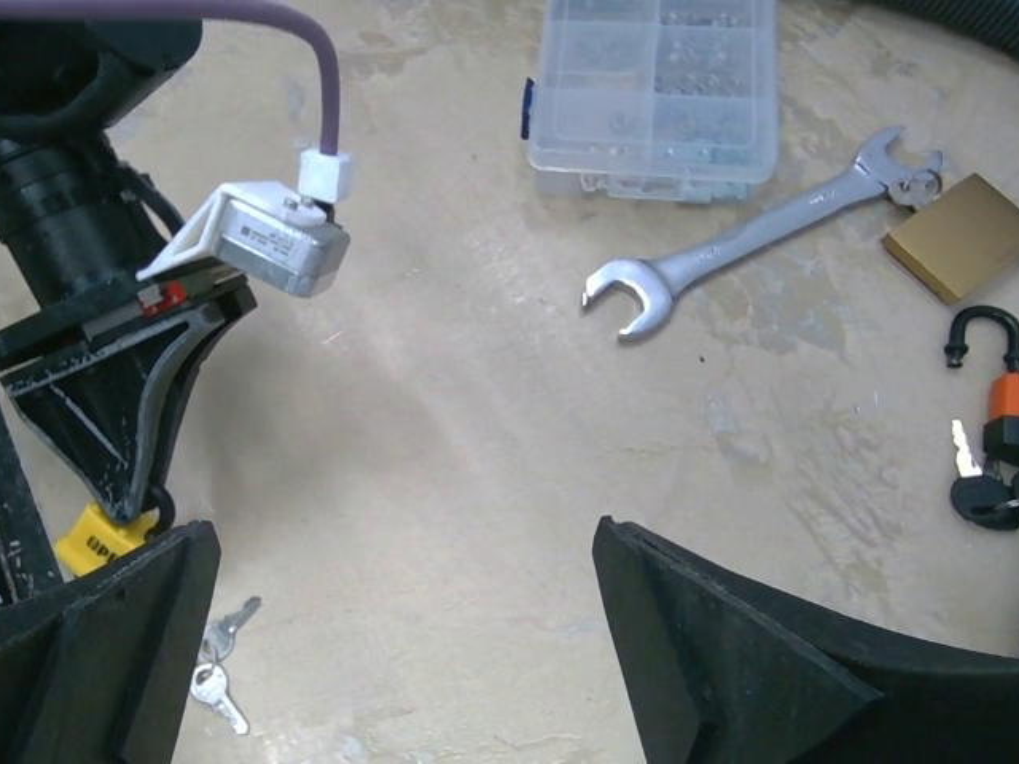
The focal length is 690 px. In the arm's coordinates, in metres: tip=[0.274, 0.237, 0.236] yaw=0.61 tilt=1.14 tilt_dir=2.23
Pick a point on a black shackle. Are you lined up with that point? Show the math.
Black shackle: pixel (1016, 331)
Going straight down, the gripper lands at: (457, 633)
Gap right in the picture ≈ 0.304 m
Gap up in the picture ≈ 0.143 m
Picture right, in the arm's axes = (cos(yaw), sin(yaw)) = (cos(0.61), sin(0.61)) = (0.820, 0.573)
Picture up, in the arm's axes = (-sin(yaw), cos(yaw)) = (-0.573, 0.820)
Move = gap right × picture right + gap up × picture up = 0.304 × (0.820, 0.573) + 0.143 × (-0.573, 0.820) = (0.167, 0.291) m
New position = tip + move = (0.274, 0.237) + (0.167, 0.291) = (0.441, 0.528) m
Length of the move = √(0.167² + 0.291²) = 0.336 m
Lined up (within 0.02 m)? 0.336 ≥ 0.02, so no
